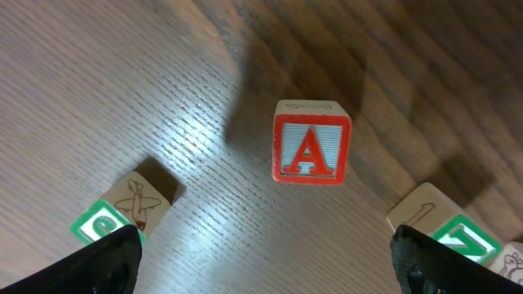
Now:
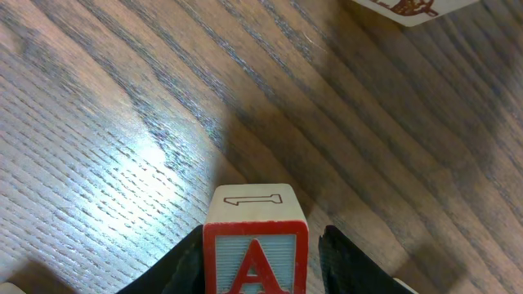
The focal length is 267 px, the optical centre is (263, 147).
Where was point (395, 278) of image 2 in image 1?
[427, 182]
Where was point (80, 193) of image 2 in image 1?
[181, 106]
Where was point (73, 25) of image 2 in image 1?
out of view
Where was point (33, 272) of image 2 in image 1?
[150, 165]
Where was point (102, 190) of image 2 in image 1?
[196, 104]
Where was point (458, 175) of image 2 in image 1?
[494, 92]
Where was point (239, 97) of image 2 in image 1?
[301, 25]
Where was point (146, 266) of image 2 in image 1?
[227, 164]
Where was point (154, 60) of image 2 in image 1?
out of view
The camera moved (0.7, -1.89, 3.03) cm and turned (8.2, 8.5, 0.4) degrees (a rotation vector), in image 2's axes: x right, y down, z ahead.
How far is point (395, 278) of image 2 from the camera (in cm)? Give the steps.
In image 1: (427, 182)
Lens distortion: small
Corrected for the turn = (427, 182) rotated by (-8.2, -8.5, -0.4) degrees = (381, 217)
Disparity in y = 217 - 278 = -61 px
Pixels from centre = 217 - 147 = 70 px
Depth = (focal length * move down - pixels from centre * move ahead) / disparity = (267 * (-1.89) - 70 * 3.03) / (-61) = (-504.63 - 212.1) / (-61) = -716.73 / (-61) = 11.7 cm
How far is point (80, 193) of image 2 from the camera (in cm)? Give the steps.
In image 1: (181, 106)
Lens distortion: small
Corrected for the turn = (181, 106) rotated by (-8.2, -8.5, -0.4) degrees = (136, 144)
Disparity in x = 136 - 80 = 56 px
Pixels from centre = 136 - 263 = -127 px
Depth = (focal length * move right - pixels from centre * move ahead) / disparity = (267 * 0.7 - (-127) * 3.03) / 56 = (186.9 - (-384.81)) / 56 = 571.71 / 56 = 10.2 cm
